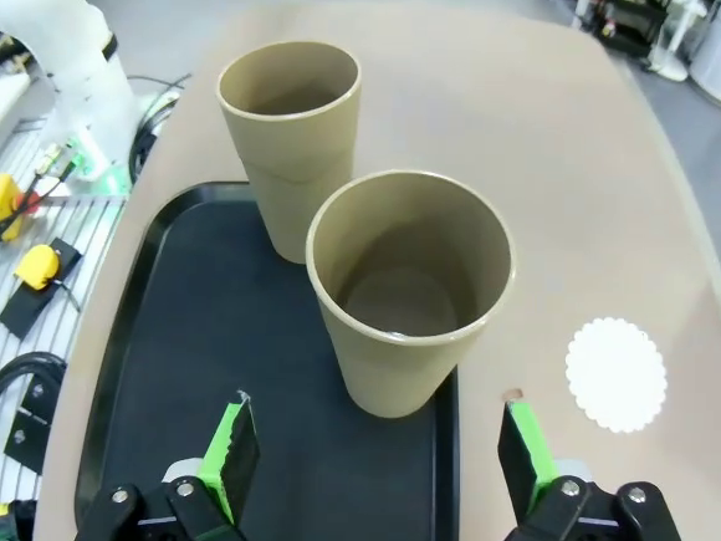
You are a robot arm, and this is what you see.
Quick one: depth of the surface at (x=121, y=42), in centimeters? Roughly 224.4 cm from the viewpoint.
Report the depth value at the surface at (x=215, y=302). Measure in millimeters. Depth: 342 mm.
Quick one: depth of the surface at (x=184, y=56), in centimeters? About 208.2 cm.
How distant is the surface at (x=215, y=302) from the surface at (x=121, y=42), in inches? 107.8 in
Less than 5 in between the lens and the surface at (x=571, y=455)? no
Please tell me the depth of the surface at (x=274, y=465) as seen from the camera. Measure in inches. The surface at (x=274, y=465) sits about 10.9 in away.
